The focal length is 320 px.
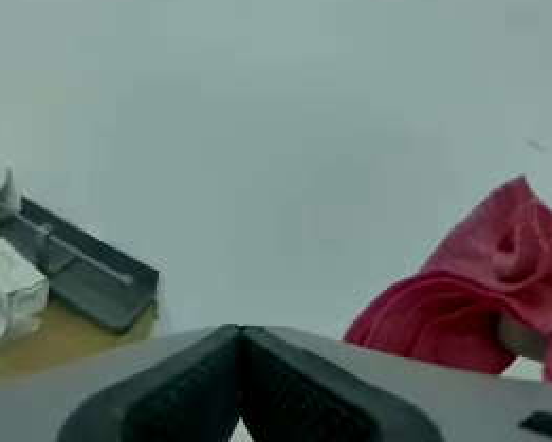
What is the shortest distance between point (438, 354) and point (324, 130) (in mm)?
277

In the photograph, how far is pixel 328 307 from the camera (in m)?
0.416

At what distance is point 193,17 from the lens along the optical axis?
1.165 ft

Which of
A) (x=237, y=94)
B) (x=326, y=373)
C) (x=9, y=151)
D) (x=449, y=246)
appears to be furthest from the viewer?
(x=9, y=151)

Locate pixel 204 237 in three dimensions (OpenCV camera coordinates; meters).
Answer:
(-0.095, 0.024, 0.419)

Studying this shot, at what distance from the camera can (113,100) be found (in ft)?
1.291

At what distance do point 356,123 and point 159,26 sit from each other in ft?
0.960

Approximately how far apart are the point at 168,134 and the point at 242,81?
0.398ft

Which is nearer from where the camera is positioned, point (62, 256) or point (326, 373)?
point (326, 373)

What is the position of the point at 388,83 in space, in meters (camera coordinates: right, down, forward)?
(0.136, -0.158, 0.349)

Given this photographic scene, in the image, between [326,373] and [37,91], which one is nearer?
[326,373]

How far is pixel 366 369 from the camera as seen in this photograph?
86 millimetres

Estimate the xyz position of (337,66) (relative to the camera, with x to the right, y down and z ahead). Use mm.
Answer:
(77, -181, 351)

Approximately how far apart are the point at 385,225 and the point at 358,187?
5.8 centimetres

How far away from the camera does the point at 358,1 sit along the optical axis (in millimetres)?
328

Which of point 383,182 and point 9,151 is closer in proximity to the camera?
point 383,182

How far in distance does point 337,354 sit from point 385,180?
0.312 m

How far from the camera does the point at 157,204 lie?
0.418m

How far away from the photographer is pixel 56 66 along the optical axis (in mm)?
393

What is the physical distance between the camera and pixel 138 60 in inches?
14.82

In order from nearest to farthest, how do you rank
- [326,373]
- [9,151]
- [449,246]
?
[326,373] < [449,246] < [9,151]

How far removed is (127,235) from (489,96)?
0.514 metres

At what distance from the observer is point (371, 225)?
0.388 m
